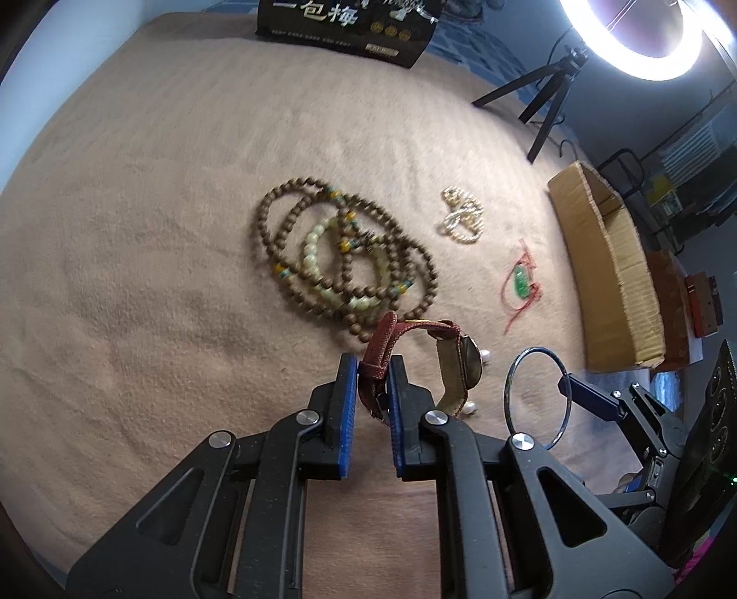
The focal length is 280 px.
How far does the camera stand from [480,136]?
30.0 centimetres

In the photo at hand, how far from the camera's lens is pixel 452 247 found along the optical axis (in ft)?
0.697

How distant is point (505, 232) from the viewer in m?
0.245

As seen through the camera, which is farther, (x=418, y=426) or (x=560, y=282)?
(x=560, y=282)

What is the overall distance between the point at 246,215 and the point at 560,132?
0.684 m

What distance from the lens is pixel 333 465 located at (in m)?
0.062

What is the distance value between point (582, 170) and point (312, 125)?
0.339 m

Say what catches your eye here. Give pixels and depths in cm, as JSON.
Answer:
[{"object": "wristwatch", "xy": [465, 363], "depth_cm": 12.8}, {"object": "tan blanket", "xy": [137, 276], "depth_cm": 13.0}]

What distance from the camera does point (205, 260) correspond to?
0.487 feet

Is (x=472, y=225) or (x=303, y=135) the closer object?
(x=303, y=135)

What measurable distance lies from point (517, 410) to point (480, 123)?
1.149ft

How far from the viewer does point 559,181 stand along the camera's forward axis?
0.286m

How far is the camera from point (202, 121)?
178mm

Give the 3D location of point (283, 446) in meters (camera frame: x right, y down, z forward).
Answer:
(-0.022, 0.040, 0.063)

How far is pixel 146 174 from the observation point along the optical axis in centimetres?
14.8

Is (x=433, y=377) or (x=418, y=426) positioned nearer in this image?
(x=418, y=426)

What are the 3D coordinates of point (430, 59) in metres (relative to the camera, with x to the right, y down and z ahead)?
(0.105, -0.398, 0.359)

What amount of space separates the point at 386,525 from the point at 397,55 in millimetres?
503
